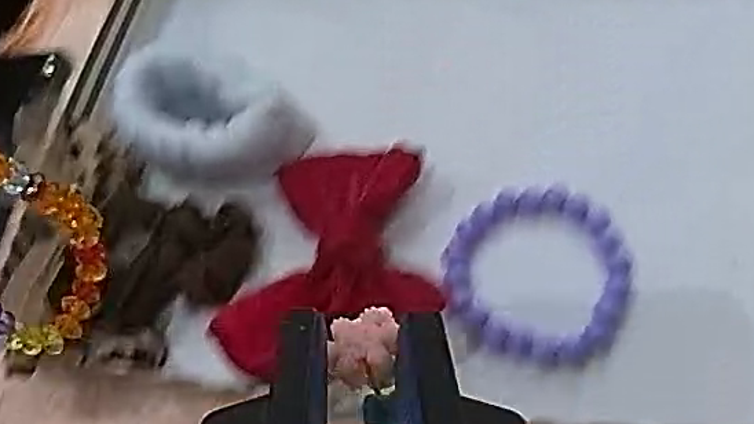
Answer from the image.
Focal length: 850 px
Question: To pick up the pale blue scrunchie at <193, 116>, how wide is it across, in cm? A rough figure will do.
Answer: about 5 cm

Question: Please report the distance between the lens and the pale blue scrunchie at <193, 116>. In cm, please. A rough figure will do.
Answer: about 35 cm

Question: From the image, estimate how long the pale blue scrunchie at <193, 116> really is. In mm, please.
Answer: about 84 mm

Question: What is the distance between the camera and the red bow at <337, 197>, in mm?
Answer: about 317 mm

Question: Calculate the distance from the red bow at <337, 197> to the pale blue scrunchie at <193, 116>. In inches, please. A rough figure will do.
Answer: about 3 in

